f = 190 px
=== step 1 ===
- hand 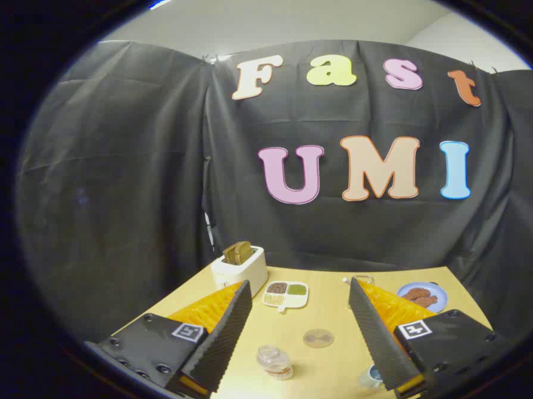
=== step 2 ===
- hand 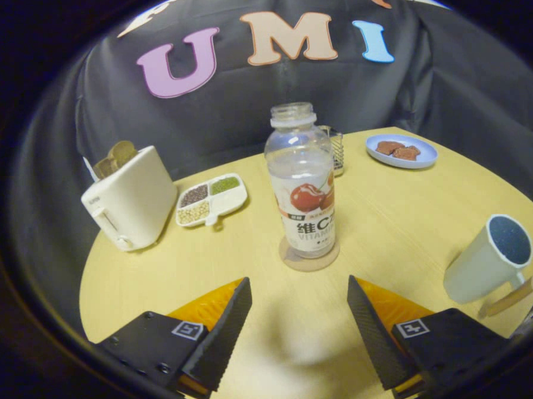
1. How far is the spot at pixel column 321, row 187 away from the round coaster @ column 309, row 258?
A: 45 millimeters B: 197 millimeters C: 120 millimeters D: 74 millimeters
C: 120 millimeters
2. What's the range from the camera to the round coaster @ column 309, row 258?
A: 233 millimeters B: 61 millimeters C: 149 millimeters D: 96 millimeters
A: 233 millimeters
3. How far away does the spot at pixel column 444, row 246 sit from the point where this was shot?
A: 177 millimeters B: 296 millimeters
A: 177 millimeters
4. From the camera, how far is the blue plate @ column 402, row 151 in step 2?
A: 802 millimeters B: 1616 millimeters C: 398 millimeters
C: 398 millimeters
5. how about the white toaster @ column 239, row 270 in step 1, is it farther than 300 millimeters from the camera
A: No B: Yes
B: Yes
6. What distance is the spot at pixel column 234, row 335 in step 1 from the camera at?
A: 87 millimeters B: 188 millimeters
A: 87 millimeters
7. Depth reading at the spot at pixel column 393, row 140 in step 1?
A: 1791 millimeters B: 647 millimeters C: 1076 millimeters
B: 647 millimeters
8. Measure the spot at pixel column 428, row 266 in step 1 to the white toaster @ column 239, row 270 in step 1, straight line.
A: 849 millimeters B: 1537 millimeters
A: 849 millimeters
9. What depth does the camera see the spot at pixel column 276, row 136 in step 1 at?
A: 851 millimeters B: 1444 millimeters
A: 851 millimeters
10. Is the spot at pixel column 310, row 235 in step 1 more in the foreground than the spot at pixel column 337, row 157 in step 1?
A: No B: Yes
A: No
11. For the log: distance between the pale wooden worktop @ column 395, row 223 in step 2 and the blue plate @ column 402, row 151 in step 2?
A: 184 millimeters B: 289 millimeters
B: 289 millimeters
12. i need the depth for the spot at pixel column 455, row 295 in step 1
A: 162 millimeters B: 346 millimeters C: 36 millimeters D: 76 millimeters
B: 346 millimeters
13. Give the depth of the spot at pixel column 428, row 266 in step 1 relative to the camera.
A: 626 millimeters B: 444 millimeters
A: 626 millimeters
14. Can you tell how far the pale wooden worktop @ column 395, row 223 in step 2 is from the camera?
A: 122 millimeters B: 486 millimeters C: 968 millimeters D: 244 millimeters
D: 244 millimeters
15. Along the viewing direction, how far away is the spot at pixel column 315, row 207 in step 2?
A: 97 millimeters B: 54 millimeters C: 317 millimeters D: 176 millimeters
D: 176 millimeters
